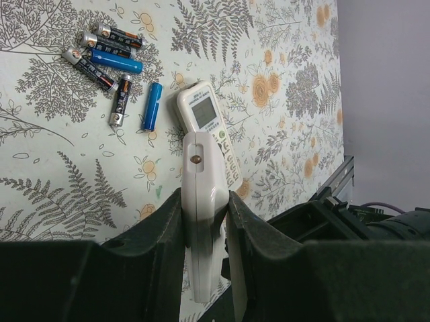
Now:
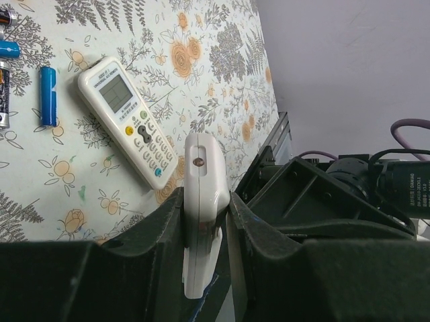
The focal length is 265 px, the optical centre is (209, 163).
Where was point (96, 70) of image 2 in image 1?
[193, 91]
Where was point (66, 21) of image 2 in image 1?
[177, 49]
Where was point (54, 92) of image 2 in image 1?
[157, 104]
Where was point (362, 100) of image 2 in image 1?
out of view
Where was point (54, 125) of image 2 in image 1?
[152, 130]
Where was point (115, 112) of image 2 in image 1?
[200, 127]
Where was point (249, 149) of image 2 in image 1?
[308, 186]
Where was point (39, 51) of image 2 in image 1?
[153, 70]
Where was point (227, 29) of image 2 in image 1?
[306, 69]
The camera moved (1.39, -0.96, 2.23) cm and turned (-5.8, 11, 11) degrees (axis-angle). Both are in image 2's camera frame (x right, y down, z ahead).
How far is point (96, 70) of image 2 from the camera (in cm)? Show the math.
Same point in image 1: (193, 91)
Lens distortion: small
Corrected for the turn = (193, 91) rotated by (5.8, -11, -11) degrees = (122, 68)
Disparity in x = 122 − 96 = 26 px
Pixels from centre = 122 − 209 = -87 px
Depth = (focal length × move right − pixels from centre × move ahead) / disparity = (265 × 1.39 − (-87) × 2.23) / 26 = (368.35 − (-194.01)) / 26 = 562.36 / 26 = 21.6 cm
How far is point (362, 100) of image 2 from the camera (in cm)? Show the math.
Same point in image 1: out of view, so can't triangulate
Estimated depth ≈ 66.2 cm
